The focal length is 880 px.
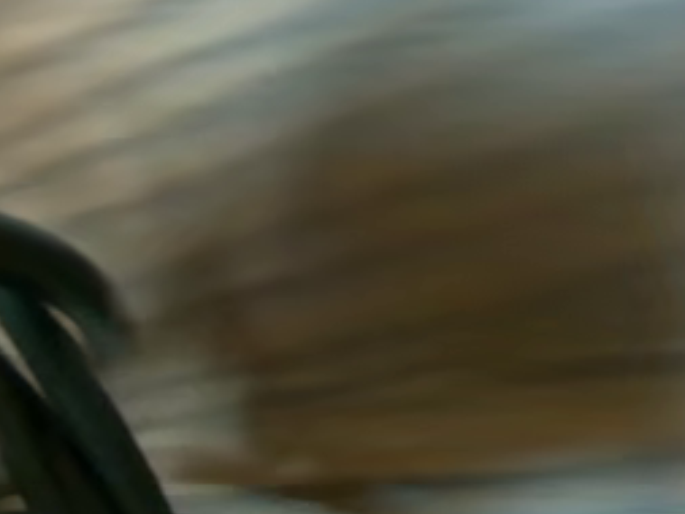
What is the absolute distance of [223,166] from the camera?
0.110 metres

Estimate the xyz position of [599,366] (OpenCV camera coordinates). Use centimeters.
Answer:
(3.0, 1.3, 10.5)

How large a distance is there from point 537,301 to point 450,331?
1.1 centimetres

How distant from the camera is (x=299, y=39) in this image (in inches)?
4.16

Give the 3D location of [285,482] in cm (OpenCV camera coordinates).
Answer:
(-0.8, 3.0, 11.4)

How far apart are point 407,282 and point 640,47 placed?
1.45 inches

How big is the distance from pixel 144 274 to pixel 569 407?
0.182ft

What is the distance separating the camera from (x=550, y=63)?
0.101m

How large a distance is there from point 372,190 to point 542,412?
3.3 centimetres

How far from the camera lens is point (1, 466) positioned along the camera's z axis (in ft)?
0.399

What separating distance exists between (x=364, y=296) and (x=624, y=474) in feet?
0.122

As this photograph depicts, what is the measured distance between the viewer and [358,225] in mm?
108

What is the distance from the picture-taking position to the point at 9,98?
0.114 m

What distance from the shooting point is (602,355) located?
0.344ft

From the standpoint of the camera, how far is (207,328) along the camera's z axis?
0.113 metres

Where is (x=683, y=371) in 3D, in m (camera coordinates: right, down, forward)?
(0.039, 0.013, 0.103)

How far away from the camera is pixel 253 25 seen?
0.349ft
